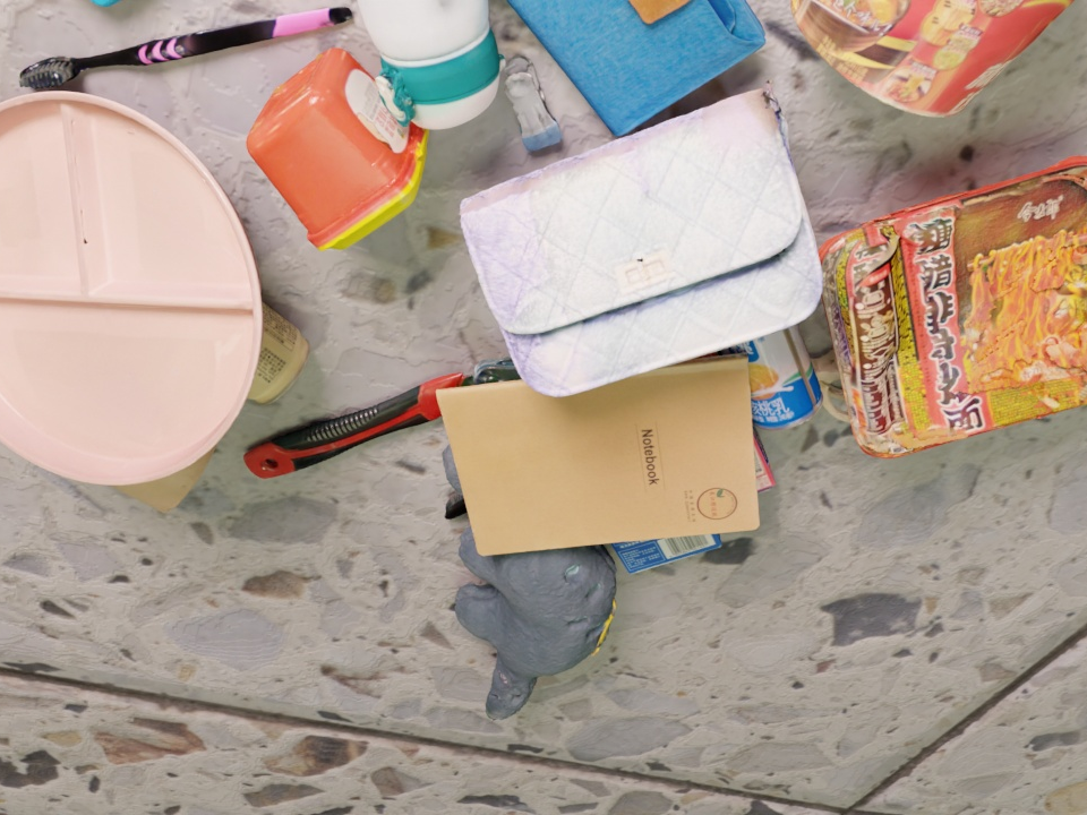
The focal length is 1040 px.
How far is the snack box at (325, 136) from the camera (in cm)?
57.6
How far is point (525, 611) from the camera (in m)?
0.821
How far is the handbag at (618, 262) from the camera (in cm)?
60.9
